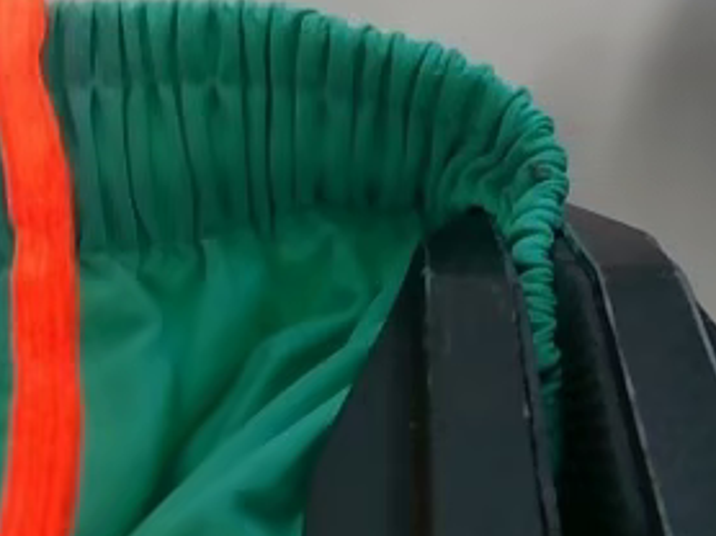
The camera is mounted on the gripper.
From the camera, how far is the point at 490,310?
=> The z-distance from the camera to the point at 490,310 is 2.8 inches.
Could you estimate how far the point at 104,251 is from the camera?
=> The z-distance from the camera to the point at 104,251 is 4.2 inches.
Judging by depth only, is the point at 395,137 nearer to the viewer than the point at 508,271?
=> nope
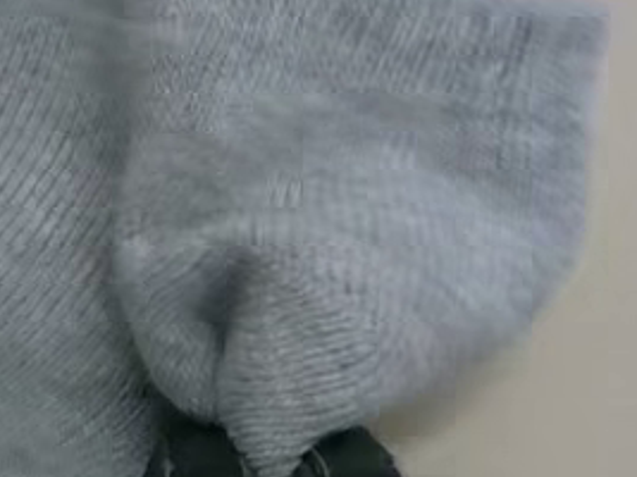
From the camera, how far is the point at 497,208?
=> The z-distance from the camera to the point at 497,208 is 3.6 inches.
Could you estimate how far the point at 220,404 is from the camera?
=> The z-distance from the camera to the point at 220,404 is 3.1 inches.
